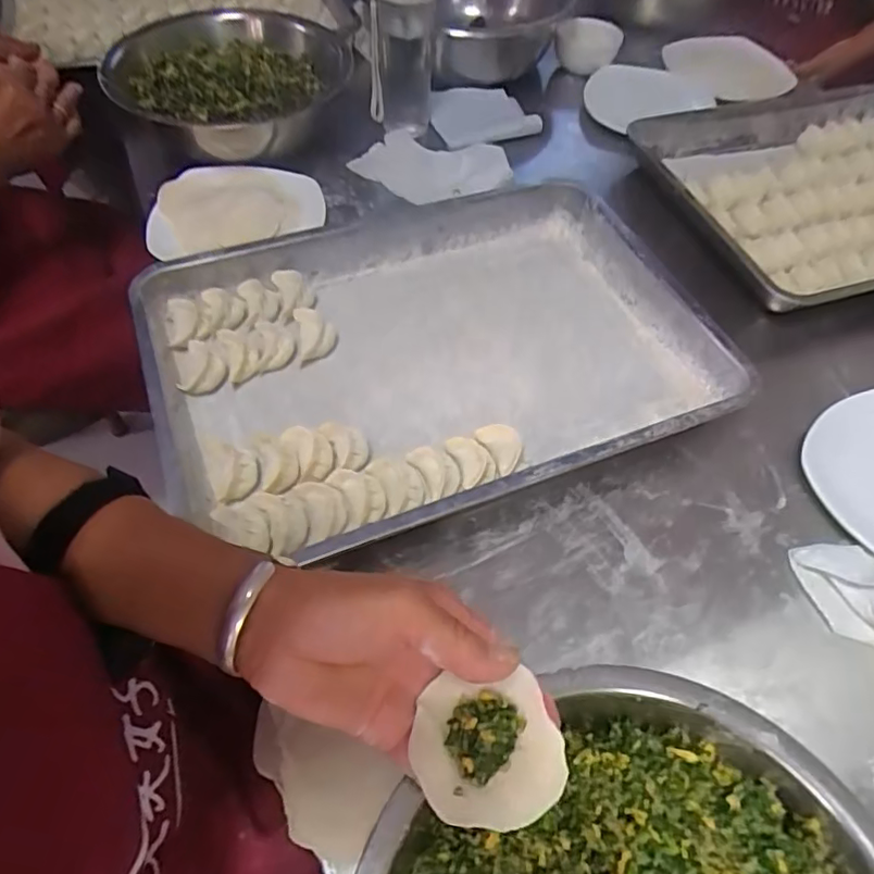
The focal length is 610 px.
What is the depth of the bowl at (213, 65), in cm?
77.9
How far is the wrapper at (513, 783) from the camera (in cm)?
29.1
